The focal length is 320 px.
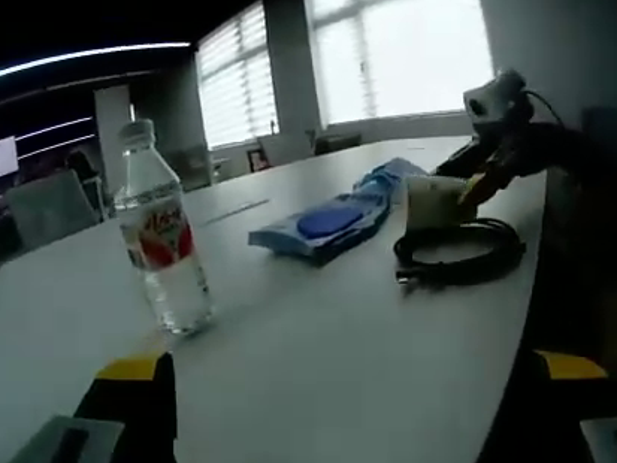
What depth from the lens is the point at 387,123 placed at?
265.8cm

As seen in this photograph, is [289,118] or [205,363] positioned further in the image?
[289,118]

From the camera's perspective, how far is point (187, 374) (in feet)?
0.658

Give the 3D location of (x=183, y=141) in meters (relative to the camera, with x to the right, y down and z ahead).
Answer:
(-2.299, -1.558, 5.229)

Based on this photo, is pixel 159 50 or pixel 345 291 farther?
pixel 159 50

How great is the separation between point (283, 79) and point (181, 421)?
3.598 meters

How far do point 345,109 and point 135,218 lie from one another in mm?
3009

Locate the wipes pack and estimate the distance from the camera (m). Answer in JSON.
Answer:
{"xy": [318, 227], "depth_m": 0.409}

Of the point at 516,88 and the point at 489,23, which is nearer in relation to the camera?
the point at 516,88

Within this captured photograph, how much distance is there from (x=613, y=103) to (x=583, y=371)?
249.2 centimetres

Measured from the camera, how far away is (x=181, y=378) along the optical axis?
7.72 inches

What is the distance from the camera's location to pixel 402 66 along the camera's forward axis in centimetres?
237.6

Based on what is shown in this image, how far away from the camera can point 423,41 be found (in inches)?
84.97

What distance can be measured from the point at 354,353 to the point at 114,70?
585.1cm

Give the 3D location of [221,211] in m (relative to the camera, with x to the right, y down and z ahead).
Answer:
(-0.201, -0.044, 0.713)

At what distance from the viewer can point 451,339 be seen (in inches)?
7.21

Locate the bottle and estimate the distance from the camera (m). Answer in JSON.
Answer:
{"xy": [162, 235], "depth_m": 0.220}

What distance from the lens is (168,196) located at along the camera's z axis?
22.2cm

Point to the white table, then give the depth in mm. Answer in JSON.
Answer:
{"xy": [307, 353], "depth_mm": 206}

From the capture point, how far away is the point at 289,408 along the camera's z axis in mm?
161
